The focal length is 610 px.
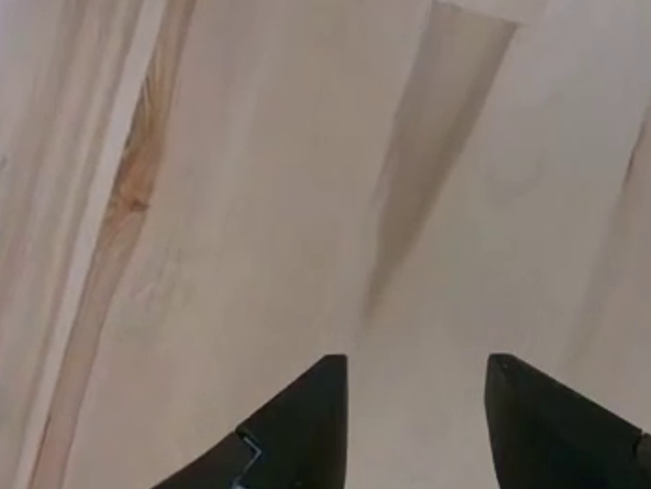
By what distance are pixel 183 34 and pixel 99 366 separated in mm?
125

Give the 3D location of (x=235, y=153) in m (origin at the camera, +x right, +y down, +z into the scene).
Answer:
(-0.031, -0.032, 0.222)

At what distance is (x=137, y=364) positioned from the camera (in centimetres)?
22.5

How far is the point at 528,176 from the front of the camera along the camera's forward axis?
20.4cm

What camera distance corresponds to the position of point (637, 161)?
7.80 inches

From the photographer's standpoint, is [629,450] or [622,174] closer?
[629,450]

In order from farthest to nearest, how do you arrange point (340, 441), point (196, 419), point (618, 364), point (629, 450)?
point (196, 419) → point (618, 364) → point (340, 441) → point (629, 450)

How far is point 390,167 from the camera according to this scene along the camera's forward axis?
0.212m

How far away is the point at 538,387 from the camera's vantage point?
8.6 centimetres

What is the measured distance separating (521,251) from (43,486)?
0.196m

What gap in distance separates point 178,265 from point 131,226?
0.023 meters

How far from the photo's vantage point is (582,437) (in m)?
0.069

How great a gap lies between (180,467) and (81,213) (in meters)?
0.100

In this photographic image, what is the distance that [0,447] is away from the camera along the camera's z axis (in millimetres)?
232

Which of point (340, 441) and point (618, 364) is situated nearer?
point (340, 441)

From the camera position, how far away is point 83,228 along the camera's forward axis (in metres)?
0.230

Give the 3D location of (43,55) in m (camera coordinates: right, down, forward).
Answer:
(-0.104, -0.070, 0.236)

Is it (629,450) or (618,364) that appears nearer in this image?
(629,450)

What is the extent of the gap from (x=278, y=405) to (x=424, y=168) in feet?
0.472

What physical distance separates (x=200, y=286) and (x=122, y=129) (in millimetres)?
64

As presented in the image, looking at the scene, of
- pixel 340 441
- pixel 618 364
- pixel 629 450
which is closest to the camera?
pixel 629 450

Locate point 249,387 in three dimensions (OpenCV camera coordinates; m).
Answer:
(-0.027, 0.051, 0.217)

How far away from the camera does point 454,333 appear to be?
20.6 centimetres
